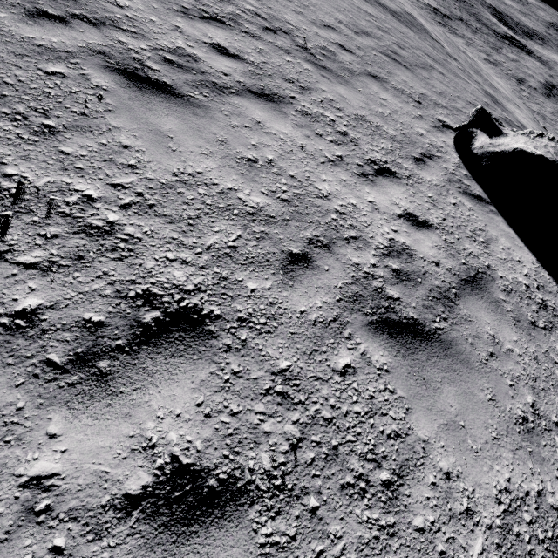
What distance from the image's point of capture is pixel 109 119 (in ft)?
9.32

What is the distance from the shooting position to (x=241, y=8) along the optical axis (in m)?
5.81

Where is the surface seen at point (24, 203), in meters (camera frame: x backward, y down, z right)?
(-2.10, -0.57, -1.91)

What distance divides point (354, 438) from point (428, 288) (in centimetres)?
209

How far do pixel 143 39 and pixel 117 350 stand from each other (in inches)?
170

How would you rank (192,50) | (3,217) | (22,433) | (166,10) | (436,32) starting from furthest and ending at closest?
(436,32) → (166,10) → (192,50) → (3,217) → (22,433)

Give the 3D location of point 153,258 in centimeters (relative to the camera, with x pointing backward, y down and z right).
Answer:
(-225, -17, -101)

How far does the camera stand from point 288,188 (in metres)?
3.37

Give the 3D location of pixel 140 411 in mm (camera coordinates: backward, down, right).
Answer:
(-1716, 818, -850)

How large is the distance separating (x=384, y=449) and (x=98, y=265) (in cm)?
260

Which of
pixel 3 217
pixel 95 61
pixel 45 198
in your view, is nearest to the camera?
pixel 3 217

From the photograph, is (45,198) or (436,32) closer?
(45,198)

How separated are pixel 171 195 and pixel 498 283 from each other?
4.51 metres

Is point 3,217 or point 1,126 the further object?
point 1,126

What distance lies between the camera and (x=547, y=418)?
10.0 ft

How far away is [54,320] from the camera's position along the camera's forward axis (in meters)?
1.78

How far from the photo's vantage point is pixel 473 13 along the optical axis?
70.6m

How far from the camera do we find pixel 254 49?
5055 mm

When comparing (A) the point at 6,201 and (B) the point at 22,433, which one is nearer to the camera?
(B) the point at 22,433

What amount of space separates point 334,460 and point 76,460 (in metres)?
1.60

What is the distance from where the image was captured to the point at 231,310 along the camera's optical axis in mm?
2281

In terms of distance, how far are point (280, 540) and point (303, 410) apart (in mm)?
744

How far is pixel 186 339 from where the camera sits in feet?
6.66
